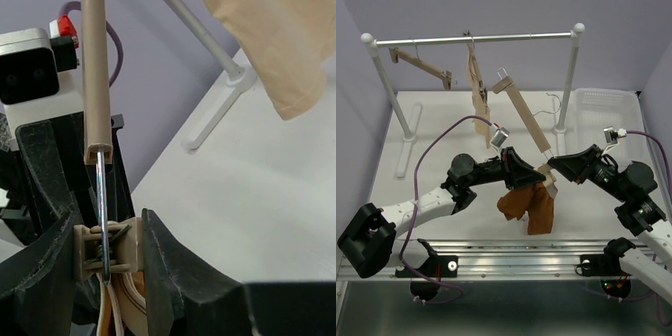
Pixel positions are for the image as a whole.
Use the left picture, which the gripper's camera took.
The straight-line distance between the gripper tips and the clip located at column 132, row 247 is 21 millimetres.
